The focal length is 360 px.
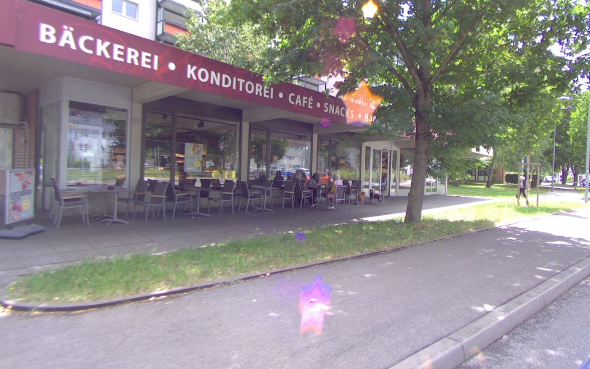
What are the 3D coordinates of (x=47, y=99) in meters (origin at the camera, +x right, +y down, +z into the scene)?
(-7.34, -2.44, 11.04)

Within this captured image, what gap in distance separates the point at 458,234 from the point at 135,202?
24.4 feet

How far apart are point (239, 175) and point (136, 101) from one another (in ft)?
12.9

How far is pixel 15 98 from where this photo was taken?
10.5 metres

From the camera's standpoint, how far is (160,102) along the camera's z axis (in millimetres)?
10241

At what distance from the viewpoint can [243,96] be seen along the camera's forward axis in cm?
880

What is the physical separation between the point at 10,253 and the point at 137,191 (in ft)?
10.7

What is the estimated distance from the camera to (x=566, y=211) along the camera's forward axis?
13.5 meters

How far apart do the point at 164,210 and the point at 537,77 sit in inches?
340

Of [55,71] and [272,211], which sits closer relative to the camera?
[55,71]

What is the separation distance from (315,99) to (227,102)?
2750 millimetres

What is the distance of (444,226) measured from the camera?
851 cm

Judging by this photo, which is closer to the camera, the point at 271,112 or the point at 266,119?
the point at 271,112

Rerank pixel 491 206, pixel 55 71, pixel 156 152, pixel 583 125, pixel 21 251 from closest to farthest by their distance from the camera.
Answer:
pixel 21 251, pixel 55 71, pixel 491 206, pixel 156 152, pixel 583 125

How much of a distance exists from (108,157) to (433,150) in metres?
12.2

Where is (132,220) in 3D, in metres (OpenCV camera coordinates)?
(-3.78, 0.82, 8.66)

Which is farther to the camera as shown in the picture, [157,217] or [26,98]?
[26,98]

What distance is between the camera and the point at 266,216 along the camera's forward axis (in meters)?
10.4

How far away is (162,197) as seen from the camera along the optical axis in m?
9.78

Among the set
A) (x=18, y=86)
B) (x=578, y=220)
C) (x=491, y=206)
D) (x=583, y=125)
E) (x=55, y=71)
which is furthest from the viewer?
(x=583, y=125)

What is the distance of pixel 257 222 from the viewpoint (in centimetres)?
936

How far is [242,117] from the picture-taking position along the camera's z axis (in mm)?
12221

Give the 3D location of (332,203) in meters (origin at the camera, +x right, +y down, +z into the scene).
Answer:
(1.38, 0.66, 13.11)
